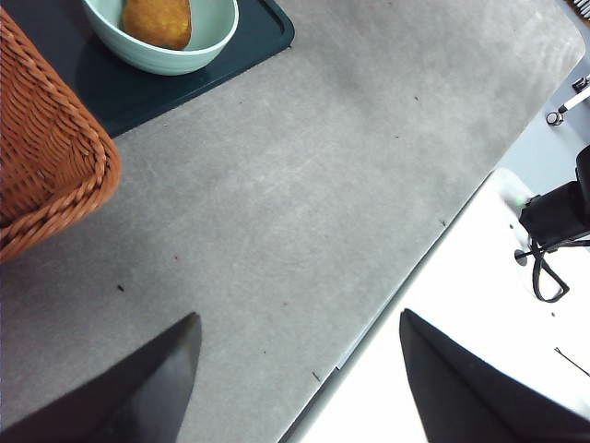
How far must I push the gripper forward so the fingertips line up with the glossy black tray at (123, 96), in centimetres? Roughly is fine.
25 centimetres more.

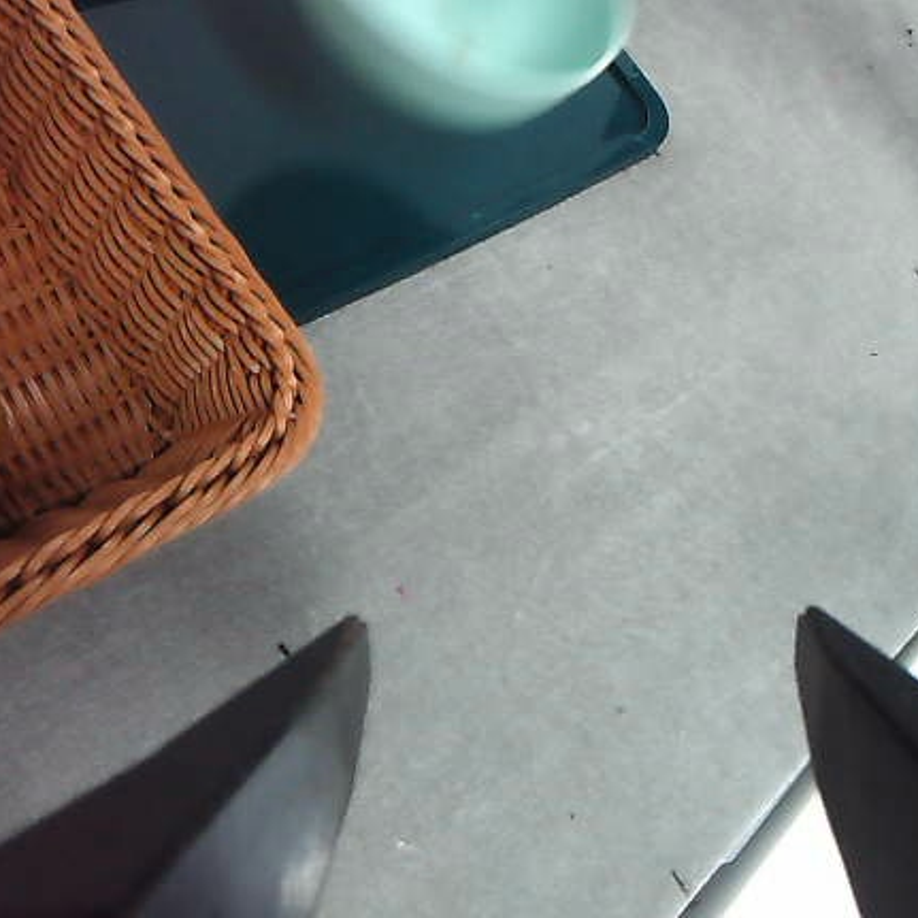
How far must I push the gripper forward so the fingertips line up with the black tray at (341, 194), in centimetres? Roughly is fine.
29 centimetres more.

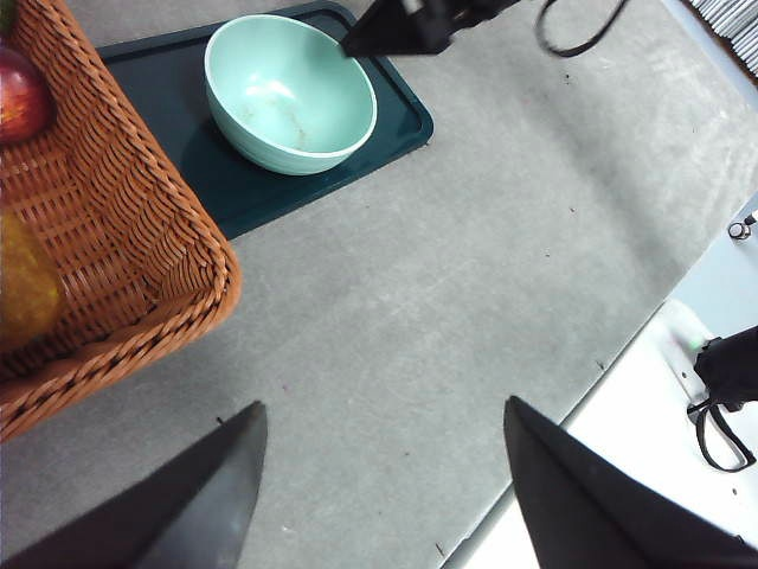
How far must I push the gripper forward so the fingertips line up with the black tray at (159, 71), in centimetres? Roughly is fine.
32 centimetres more.

